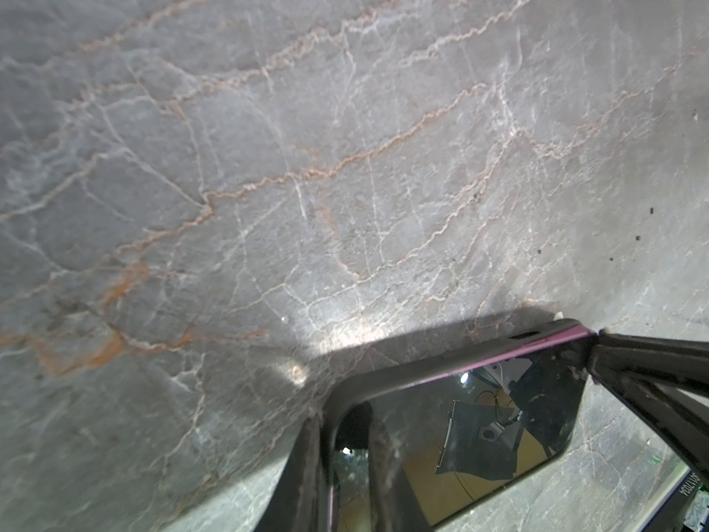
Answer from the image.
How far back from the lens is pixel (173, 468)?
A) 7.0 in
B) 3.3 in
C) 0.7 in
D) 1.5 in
B
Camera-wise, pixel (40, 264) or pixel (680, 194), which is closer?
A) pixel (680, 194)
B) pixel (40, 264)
B
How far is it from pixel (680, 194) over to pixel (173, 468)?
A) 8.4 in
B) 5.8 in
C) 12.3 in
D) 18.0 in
C
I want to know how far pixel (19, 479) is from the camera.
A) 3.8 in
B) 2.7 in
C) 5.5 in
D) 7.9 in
B
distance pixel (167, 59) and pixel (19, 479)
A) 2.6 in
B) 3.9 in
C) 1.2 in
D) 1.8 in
B
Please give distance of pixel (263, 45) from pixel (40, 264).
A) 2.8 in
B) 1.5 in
A
